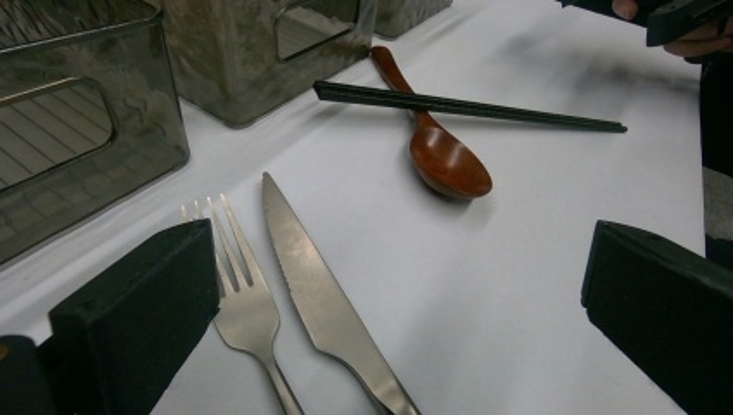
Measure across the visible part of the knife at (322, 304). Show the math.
Actual size: about 2.0 cm
Endpoints: (301, 318), (342, 293)
Size in pixels = sqrt((342 - 301)^2 + (318 - 293)^2) = 48 px
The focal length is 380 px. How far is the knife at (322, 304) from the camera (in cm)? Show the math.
Depth = focal length * actual size / size in pixels = 380 * 2.0 / 48 = 15.8 cm
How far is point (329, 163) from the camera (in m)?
0.219
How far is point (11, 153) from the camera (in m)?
0.190
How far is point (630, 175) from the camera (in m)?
0.253
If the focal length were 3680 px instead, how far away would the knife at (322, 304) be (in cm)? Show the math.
Depth = focal length * actual size / size in pixels = 3680 * 2.0 / 48 = 153.3 cm
